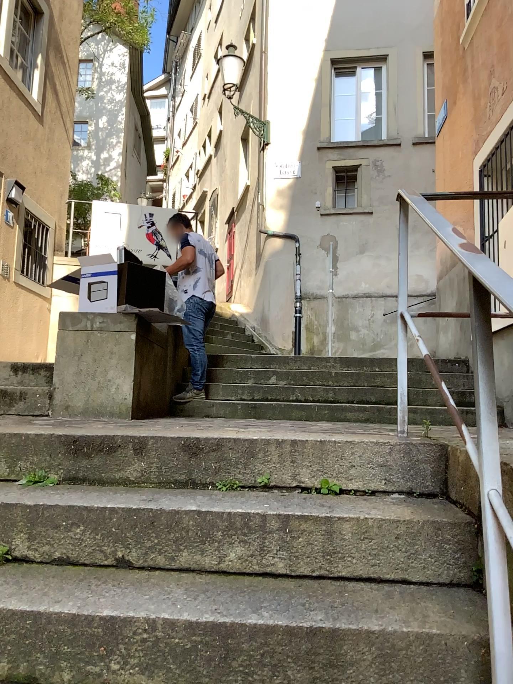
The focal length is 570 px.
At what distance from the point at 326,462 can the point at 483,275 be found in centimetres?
100

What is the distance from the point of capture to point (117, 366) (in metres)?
3.54

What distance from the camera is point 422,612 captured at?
1298 mm

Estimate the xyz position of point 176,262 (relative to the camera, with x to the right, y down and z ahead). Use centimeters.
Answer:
(-69, -67, 486)

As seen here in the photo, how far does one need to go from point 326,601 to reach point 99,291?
278 cm

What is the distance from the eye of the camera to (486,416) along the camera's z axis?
1061mm

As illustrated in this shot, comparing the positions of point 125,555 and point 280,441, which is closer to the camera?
point 125,555

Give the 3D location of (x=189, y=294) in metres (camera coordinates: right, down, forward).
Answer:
(-0.58, -0.39, 4.84)

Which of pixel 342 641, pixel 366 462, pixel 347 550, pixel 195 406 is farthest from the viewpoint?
pixel 195 406

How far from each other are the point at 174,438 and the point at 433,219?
43.6 inches

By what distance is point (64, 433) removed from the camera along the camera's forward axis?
196 cm

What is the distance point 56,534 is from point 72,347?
2.09 m

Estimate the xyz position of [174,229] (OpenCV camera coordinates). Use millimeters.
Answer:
(-703, -924, 4777)

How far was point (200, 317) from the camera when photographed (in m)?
4.88

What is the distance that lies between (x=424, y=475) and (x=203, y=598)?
2.82 feet

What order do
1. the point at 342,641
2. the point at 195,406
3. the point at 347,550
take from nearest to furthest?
1. the point at 342,641
2. the point at 347,550
3. the point at 195,406

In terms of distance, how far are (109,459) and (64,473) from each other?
6.0 inches

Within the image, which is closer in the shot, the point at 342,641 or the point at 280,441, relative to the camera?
the point at 342,641

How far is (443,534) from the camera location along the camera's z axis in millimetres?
1523

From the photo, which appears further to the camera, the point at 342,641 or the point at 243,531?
the point at 243,531

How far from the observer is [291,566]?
1528 millimetres

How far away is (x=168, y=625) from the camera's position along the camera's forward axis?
4.16 feet

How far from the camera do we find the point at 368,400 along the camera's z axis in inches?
186
